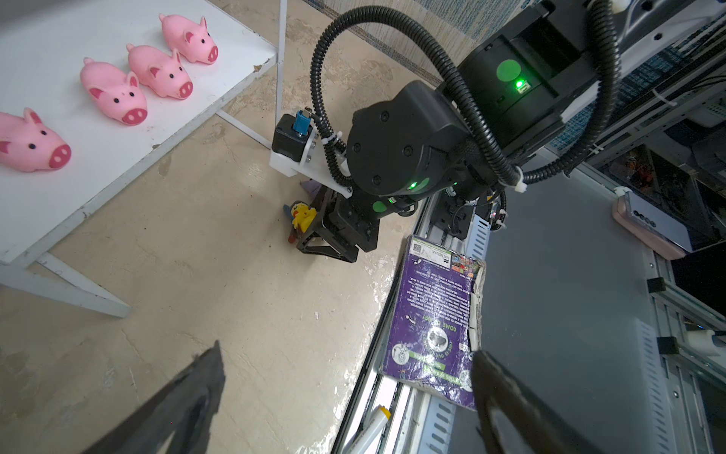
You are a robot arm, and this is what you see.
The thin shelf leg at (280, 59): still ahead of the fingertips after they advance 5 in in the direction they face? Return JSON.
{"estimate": true}
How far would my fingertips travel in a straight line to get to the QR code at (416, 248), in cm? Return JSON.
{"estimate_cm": 32.9}
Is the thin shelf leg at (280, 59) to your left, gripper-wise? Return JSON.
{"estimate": true}
